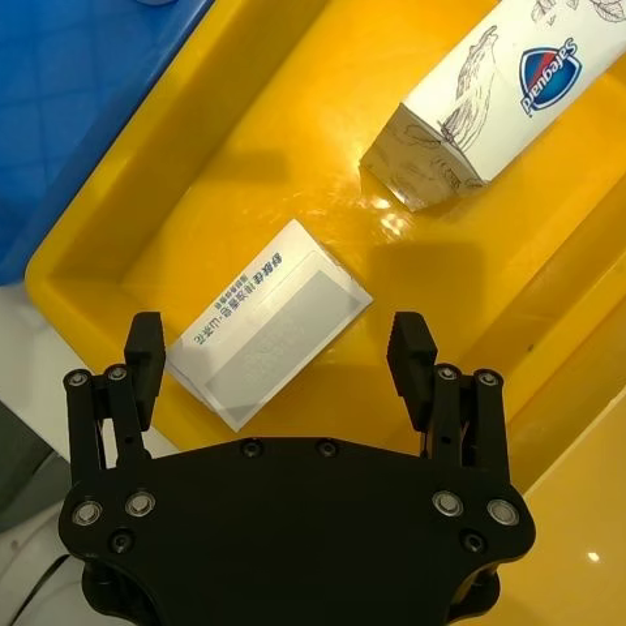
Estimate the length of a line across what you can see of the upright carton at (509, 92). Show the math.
Physical span ~ 3.4 cm
Edges: (460, 42), (545, 129)
Span in pixels = sqrt((545 - 460)**2 + (129 - 42)**2) = 122 px
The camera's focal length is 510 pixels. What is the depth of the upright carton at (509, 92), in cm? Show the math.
Depth = focal length * physical span / span in pixels = 510 * 3.4 / 122 = 14.2 cm
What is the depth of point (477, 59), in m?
0.140
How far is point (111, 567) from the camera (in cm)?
10.4
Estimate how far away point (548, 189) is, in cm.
22.9
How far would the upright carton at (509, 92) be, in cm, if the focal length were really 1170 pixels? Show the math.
Depth = focal length * physical span / span in pixels = 1170 * 3.4 / 122 = 32.6 cm
